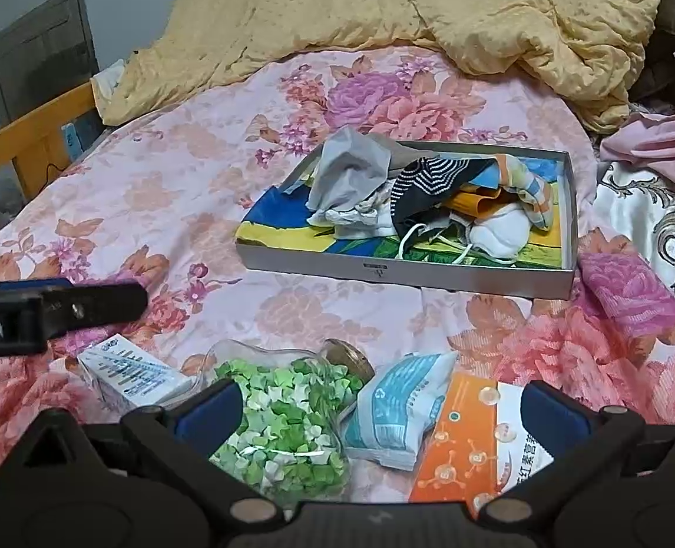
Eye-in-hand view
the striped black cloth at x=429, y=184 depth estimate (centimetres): 44.3
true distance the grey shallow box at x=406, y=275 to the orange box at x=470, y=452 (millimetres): 206
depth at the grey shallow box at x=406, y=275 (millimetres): 412
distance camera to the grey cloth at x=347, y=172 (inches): 18.6
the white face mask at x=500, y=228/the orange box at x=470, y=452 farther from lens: white face mask
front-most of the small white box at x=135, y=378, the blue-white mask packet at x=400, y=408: blue-white mask packet
